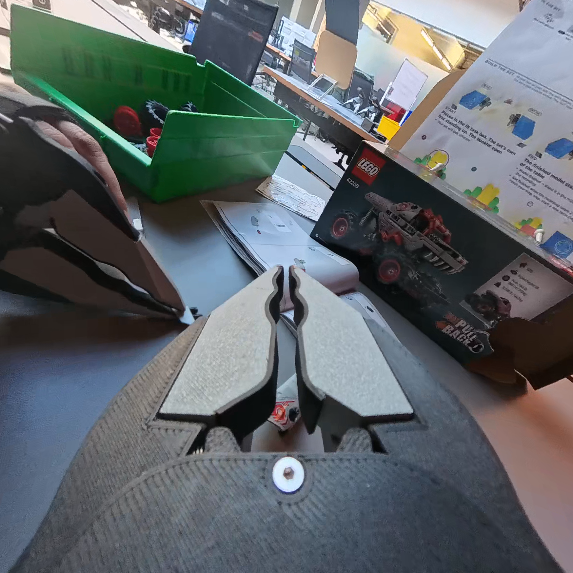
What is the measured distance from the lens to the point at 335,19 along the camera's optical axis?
5.505ft

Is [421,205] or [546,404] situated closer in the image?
[421,205]

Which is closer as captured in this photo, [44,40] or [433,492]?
[433,492]

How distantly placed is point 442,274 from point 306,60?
501.6cm

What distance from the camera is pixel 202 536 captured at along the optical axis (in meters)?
0.04

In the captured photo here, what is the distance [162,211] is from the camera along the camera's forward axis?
303mm

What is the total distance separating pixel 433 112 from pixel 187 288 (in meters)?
0.44

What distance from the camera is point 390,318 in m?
0.33

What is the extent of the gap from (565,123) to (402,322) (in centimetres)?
34.3

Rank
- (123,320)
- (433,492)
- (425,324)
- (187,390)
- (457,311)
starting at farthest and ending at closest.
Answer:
(425,324) → (457,311) → (123,320) → (187,390) → (433,492)

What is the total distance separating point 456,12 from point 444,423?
7833mm

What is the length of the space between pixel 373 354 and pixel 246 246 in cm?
23.2

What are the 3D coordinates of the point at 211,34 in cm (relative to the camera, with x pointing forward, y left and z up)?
(140.3, 38.7, 129.8)

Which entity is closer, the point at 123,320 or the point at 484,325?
the point at 123,320

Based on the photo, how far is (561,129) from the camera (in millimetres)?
355

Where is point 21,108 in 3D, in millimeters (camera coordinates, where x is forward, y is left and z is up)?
(143, 140, 94)

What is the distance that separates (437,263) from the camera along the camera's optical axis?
30.1 centimetres

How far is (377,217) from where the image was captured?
323 mm

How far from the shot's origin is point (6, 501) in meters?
0.12

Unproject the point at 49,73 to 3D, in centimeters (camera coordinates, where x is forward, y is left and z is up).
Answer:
(31.1, 27.3, 24.4)

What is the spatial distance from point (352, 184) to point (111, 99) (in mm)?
357

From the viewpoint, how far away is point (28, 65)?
296mm

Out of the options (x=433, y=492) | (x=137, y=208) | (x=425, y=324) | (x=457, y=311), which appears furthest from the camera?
(x=425, y=324)
